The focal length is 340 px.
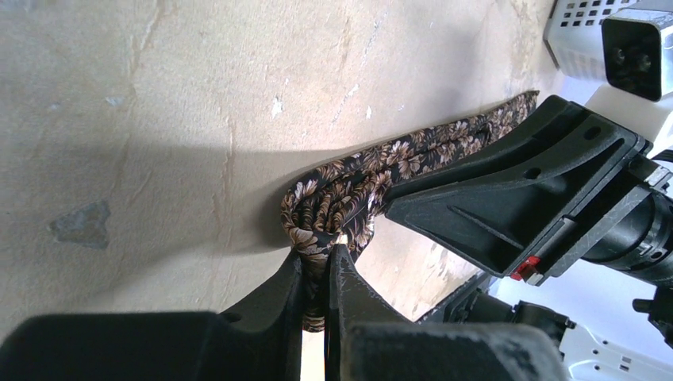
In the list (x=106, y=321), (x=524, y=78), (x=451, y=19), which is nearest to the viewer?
(x=106, y=321)

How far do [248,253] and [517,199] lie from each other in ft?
0.48

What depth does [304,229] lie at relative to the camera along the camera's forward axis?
13.4 cm

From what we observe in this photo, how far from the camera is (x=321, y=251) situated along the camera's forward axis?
0.13 m

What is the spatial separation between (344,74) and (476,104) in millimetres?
207

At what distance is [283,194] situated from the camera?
173mm

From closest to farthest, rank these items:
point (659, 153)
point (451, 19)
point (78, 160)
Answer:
point (78, 160), point (659, 153), point (451, 19)

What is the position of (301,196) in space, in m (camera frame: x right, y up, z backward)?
(-0.020, -0.001, -0.166)

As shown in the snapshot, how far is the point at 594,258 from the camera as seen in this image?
0.20m

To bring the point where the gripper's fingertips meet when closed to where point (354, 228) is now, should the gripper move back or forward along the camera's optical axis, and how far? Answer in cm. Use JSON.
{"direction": "forward", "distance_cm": 1.9}

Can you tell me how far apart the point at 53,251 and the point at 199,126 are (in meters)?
0.06

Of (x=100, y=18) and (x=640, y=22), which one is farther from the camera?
(x=640, y=22)

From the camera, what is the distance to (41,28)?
8.7 cm

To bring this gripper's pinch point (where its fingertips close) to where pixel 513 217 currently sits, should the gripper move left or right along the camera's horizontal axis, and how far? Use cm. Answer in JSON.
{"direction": "right", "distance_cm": 10.6}

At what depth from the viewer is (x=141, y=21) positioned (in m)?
0.10

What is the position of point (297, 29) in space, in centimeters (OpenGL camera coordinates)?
(-1.9, 7.1, -14.7)

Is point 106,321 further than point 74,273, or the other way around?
point 74,273

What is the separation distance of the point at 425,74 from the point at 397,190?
0.09m

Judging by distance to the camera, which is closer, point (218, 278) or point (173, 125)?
point (173, 125)

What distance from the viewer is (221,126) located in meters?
0.14

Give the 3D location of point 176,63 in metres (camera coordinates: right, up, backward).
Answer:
(-0.056, 0.044, -0.114)

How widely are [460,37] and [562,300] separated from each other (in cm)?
68.6

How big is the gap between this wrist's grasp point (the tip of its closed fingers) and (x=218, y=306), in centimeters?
6.1

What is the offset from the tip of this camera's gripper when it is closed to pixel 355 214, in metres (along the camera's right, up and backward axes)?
(0.015, 0.015, -0.021)

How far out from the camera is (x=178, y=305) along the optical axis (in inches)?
5.75

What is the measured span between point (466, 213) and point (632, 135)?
0.279 feet

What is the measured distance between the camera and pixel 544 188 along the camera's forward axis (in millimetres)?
179
